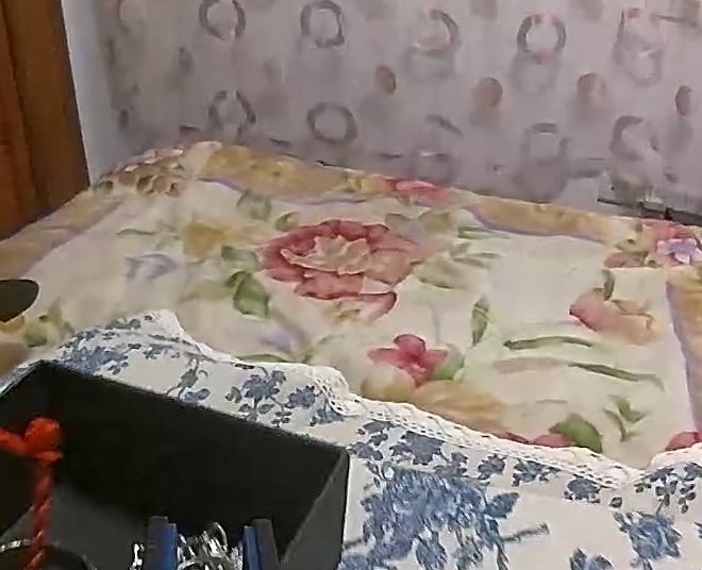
Estimate the true distance between the surface at (381,323) and the surface at (106,292). Tell me briefly.
The real-world distance between the surface at (381,323) and the surface at (106,292) is approximately 394 millimetres.
Estimate the true distance between the surface at (596,93) and the surface at (238,60). Tell me briefly.
The real-world distance between the surface at (596,93) and the surface at (238,60) is approximately 1095 millimetres.
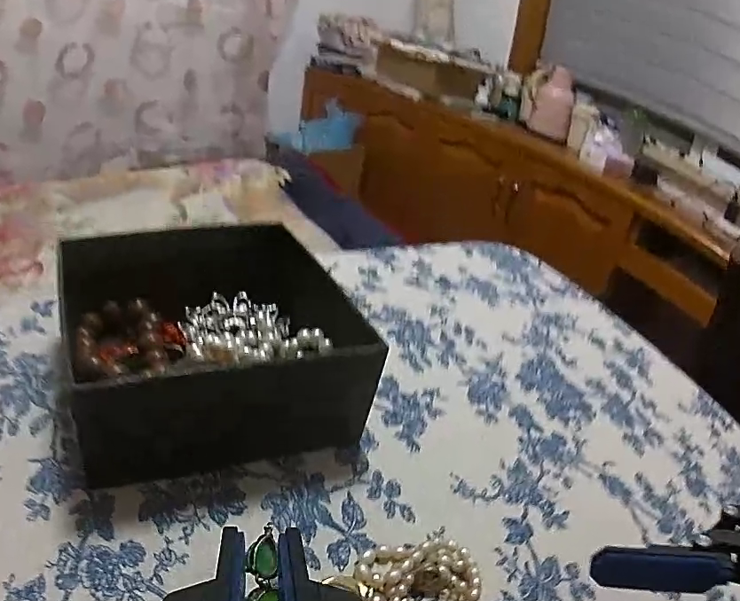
Estimate the true distance between the surface at (466,454) and the surface at (335,483). Tell me briefly.
The real-world distance between the surface at (466,454) and the surface at (335,483) is approximately 73 millimetres.
Estimate the true distance between the surface at (553,141) and the surface at (34,495). Tell me briefly.
The real-world distance between the surface at (553,141) and the surface at (34,495) is approximately 1764 millimetres.
